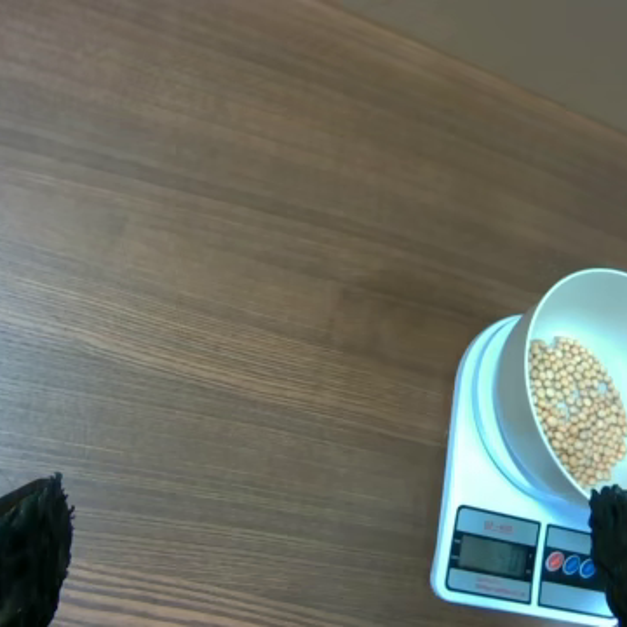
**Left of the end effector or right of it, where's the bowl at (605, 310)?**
right

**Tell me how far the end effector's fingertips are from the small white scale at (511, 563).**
~34.2 cm

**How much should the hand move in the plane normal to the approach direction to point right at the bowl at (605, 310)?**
right 19.2 cm; down 10.9 cm

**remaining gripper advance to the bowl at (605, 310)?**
~30.6 cm

